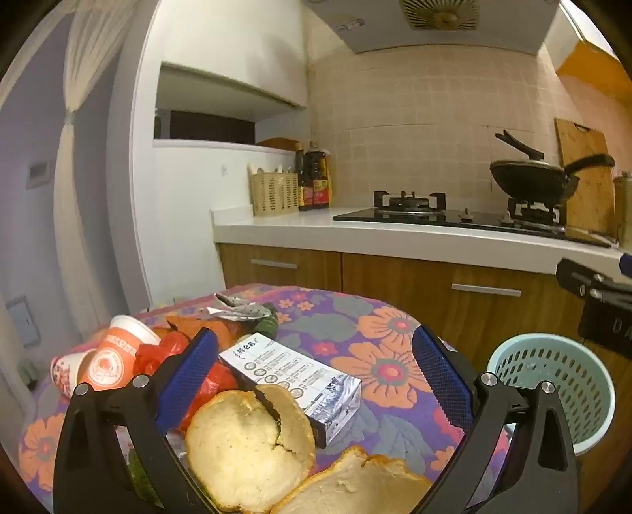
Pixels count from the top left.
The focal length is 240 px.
Say which is nearer to the lens: the spot at (416,410) or the spot at (247,143).
=> the spot at (416,410)
How far is the spot at (508,261) located from the spot at (278,441) (meters)? Round it.
=> 0.42 m
Is the spot at (259,350) located more distant from the camera compared to the spot at (177,359)? Answer yes or no.
=> yes
Measure how far the spot at (177,359) and the spot at (464,81) are from each other. (Unit: meters) Round it.
=> 1.16 m
Along the viewing direction, how far away is the spot at (464,81) (meters)? Round it.
=> 0.64 m
I want to know how far the spot at (278,441) is from the camera. (Unit: meters) Round it.
=> 0.15 m
Please estimate how far the spot at (259,350) lies from the spot at (247,143). (Unit: meters) Round it.
=> 1.22 m
How far away from the viewer does the spot at (508,261) sit (meters)? Round it.
=> 0.32 m
